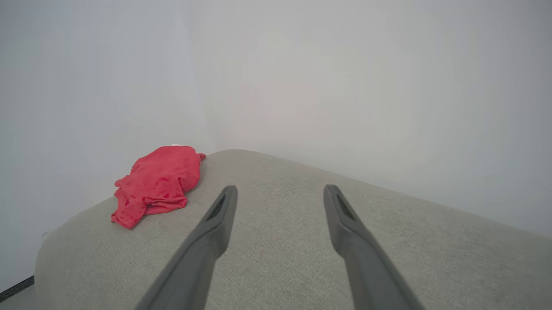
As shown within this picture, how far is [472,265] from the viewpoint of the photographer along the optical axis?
0.245 m

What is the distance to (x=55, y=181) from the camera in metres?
0.696

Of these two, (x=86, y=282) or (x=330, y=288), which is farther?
(x=86, y=282)

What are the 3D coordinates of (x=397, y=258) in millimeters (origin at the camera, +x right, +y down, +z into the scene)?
(148, 128, 259)

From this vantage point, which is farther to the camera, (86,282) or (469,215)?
(469,215)

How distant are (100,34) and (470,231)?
107.6 cm

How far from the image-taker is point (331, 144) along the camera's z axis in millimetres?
611

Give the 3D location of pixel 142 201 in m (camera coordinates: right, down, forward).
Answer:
(-0.234, 0.084, 0.378)

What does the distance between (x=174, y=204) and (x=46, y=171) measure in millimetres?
633

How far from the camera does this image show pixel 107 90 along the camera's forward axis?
29.46 inches

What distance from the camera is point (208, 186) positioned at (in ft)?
1.454

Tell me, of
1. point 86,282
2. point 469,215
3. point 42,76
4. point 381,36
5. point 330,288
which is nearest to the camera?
point 330,288

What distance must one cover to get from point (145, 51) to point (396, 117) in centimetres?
88.5

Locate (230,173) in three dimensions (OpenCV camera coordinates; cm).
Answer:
(-10.3, 4.5, 48.9)

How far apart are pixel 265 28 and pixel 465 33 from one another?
0.467 meters

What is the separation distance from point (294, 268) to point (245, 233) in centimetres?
9.1

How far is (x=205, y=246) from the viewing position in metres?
0.074

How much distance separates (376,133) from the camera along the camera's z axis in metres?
0.526

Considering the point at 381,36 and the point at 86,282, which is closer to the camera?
the point at 86,282

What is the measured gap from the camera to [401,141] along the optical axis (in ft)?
1.632

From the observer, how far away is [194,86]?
98.2 centimetres

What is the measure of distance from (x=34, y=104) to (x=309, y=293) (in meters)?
0.908

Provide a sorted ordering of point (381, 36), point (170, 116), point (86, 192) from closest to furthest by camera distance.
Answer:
point (381, 36)
point (86, 192)
point (170, 116)
